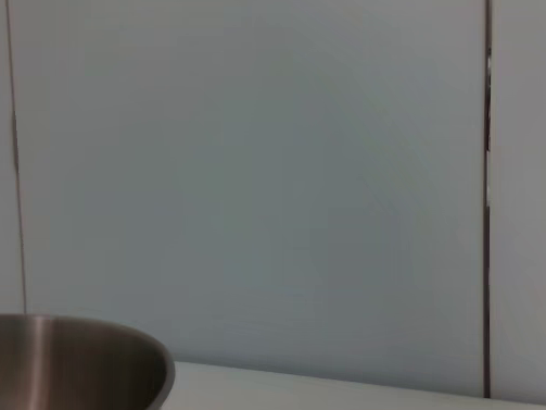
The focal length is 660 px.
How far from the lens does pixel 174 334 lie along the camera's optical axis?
55.4cm

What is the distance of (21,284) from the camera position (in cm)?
61.4

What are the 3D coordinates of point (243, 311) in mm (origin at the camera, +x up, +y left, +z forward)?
(-85, 23, 524)

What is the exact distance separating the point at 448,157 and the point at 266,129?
0.448ft

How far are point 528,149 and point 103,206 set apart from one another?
0.34 metres

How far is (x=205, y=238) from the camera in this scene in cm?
52.8

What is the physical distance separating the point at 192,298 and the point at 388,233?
0.574 ft

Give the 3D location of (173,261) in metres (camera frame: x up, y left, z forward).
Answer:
(-0.046, 0.082, 0.544)

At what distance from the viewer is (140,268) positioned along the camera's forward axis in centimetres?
55.8

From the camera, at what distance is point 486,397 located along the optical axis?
0.45 m

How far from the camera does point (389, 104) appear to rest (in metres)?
0.45

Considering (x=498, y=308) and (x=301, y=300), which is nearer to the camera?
(x=498, y=308)

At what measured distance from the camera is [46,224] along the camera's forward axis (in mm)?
591

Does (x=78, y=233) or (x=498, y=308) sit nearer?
(x=498, y=308)

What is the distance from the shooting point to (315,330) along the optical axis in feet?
1.64

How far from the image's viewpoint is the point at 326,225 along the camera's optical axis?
1.591ft

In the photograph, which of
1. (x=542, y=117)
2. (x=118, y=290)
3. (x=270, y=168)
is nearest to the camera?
(x=542, y=117)

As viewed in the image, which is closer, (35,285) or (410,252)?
(410,252)

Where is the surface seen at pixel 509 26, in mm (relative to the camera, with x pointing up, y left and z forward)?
(113, -151, 415)

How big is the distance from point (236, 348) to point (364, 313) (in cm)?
11.4

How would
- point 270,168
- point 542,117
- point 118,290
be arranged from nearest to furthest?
point 542,117 → point 270,168 → point 118,290

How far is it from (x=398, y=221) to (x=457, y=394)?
128 millimetres

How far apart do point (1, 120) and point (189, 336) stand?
0.25m
